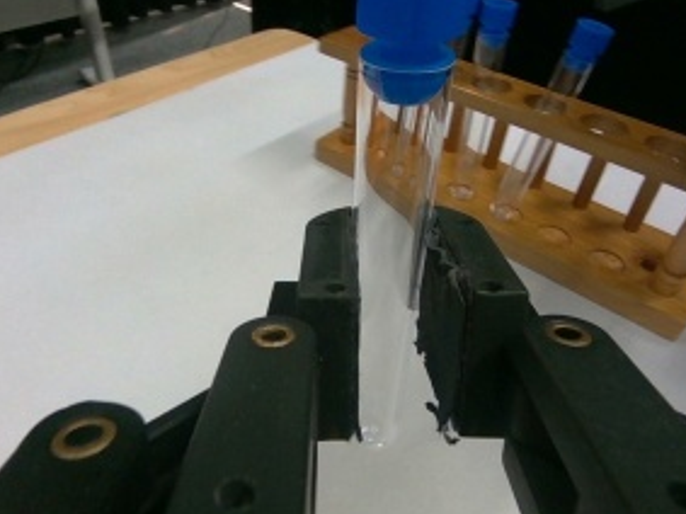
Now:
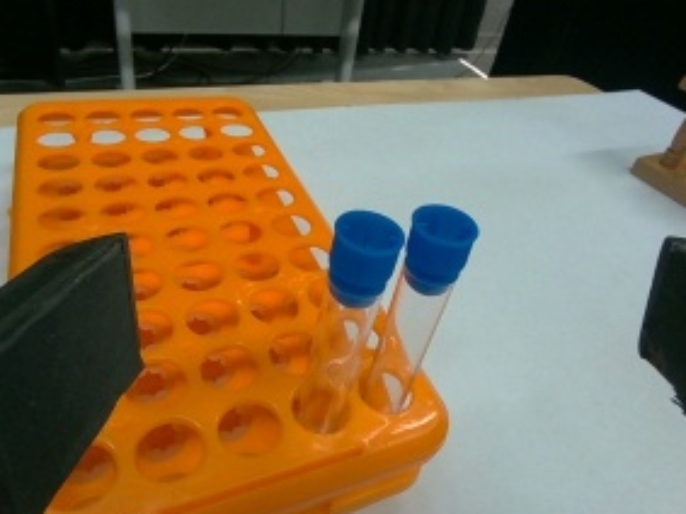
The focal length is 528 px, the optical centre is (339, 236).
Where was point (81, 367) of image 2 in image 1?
on the gripper
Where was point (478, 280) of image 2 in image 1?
hidden
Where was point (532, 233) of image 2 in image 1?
[162, 321]
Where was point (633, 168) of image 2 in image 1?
[317, 154]
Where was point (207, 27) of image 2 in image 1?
out of view
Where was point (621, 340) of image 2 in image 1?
hidden
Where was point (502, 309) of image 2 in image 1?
hidden
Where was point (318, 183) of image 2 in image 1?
out of view
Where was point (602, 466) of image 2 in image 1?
out of view
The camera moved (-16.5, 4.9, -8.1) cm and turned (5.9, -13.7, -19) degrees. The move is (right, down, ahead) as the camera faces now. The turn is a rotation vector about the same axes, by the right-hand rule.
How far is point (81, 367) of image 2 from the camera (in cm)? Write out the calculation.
In image 1: it moves with the camera, so can't triangulate
Estimated depth: about 7.1 cm
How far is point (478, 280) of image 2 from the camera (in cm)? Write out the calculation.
In image 1: hidden, so can't triangulate
Estimated depth: about 30.0 cm
